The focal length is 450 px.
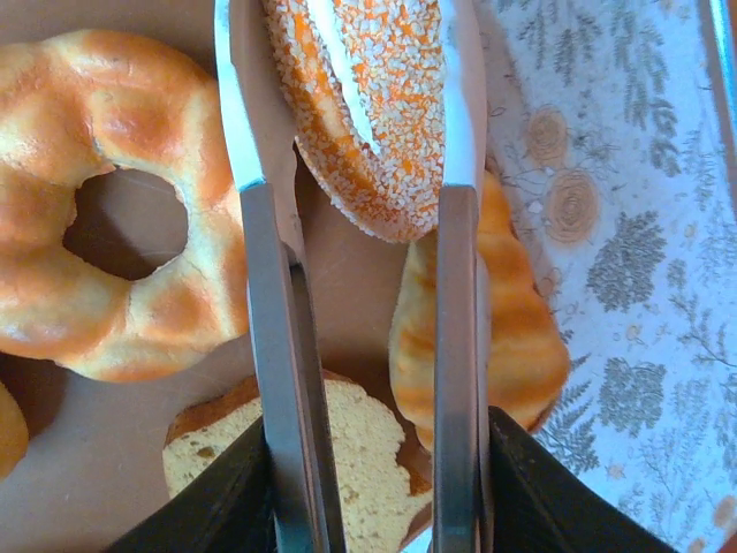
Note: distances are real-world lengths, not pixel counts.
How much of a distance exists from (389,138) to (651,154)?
0.672ft

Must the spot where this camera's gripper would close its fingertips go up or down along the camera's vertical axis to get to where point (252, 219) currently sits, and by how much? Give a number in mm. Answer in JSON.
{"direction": "up", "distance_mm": 44}

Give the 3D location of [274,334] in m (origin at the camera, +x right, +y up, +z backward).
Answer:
(-0.018, -0.010, -0.083)

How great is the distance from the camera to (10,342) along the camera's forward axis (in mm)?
126

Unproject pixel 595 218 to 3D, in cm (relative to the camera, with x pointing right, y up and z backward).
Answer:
(12.2, 3.4, -24.1)

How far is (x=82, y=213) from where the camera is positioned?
0.145 metres

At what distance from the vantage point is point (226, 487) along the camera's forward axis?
66 millimetres

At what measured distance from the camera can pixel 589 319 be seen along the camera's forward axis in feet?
0.837

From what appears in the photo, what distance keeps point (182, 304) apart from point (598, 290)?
219 mm

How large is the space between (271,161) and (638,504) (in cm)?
35.3

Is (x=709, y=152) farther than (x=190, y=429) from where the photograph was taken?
Yes

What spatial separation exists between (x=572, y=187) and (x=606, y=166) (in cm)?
2.5

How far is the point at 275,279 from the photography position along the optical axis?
8.5 cm

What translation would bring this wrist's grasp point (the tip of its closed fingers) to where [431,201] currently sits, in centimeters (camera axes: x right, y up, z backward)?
(1.4, 5.3, -2.1)

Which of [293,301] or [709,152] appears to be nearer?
[293,301]

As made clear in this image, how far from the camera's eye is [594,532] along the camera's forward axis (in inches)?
2.09

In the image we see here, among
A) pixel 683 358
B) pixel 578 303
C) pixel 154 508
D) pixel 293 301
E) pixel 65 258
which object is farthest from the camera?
pixel 683 358

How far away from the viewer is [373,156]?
0.383ft

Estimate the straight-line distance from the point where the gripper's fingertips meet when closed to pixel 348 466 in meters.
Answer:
0.094

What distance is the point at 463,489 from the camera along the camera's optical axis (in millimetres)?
77

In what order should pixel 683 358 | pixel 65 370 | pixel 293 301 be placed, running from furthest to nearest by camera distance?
pixel 683 358
pixel 65 370
pixel 293 301

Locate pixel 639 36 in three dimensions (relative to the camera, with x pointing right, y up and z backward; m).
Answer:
(0.138, 0.125, -0.226)

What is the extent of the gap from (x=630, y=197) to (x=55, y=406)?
28.5cm

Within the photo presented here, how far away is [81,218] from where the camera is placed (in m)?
0.145

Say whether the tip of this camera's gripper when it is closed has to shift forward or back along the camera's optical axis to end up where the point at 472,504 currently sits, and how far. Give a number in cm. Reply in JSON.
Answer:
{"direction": "back", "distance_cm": 1.9}

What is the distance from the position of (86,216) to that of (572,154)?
0.215 m

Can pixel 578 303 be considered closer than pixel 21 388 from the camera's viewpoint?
No
